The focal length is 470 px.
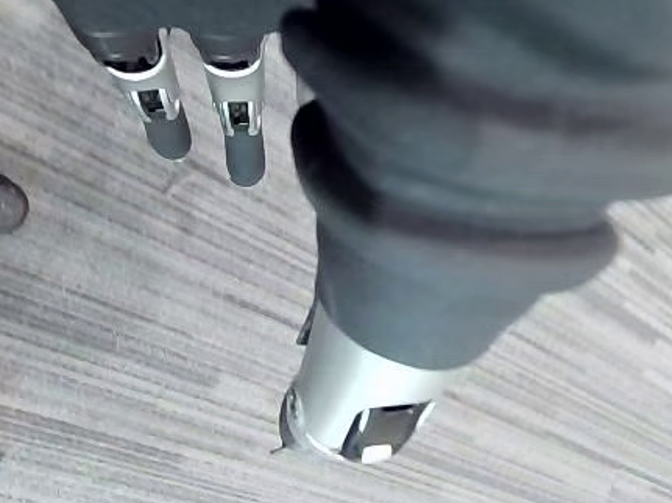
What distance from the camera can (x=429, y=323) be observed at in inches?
3.12

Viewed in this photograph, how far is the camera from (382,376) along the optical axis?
90 millimetres

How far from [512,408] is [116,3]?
0.861 m

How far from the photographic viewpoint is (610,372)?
0.902m

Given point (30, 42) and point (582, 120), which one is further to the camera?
point (30, 42)

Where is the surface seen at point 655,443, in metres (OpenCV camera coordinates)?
(0.624, 0.376, 0.989)

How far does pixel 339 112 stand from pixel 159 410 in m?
0.602

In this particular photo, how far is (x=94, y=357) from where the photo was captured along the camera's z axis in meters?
0.540

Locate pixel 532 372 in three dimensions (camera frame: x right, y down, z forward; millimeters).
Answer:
(326, 203, 824)

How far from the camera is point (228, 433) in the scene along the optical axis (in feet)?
2.035

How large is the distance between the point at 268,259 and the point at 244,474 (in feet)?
0.969

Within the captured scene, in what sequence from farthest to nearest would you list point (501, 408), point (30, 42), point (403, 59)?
1. point (501, 408)
2. point (30, 42)
3. point (403, 59)

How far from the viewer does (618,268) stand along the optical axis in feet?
2.877

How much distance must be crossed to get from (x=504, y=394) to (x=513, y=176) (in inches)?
32.34

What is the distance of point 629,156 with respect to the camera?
66 mm

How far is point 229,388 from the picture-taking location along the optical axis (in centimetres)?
61.0

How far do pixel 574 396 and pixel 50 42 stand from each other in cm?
94.2

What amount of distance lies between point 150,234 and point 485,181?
0.531 m

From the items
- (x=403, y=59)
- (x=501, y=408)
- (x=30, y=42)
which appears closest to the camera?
(x=403, y=59)

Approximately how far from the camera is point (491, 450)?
2.665 ft

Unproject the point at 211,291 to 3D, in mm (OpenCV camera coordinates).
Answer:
(-155, 51, 579)

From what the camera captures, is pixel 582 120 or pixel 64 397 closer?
pixel 582 120

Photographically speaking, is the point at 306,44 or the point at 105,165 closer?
the point at 306,44
